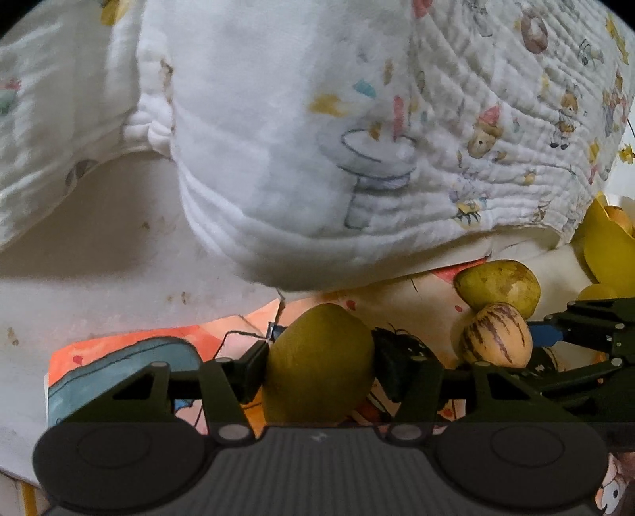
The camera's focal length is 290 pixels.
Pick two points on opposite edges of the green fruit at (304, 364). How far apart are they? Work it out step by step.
True size: about 4.9 cm
Edge pixels: (267, 364), (373, 365)
Apparent size = sqrt((373 - 267)^2 + (365 - 364)^2) = 106 px
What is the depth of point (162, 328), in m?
0.169
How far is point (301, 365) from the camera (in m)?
0.122
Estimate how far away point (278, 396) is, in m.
0.122
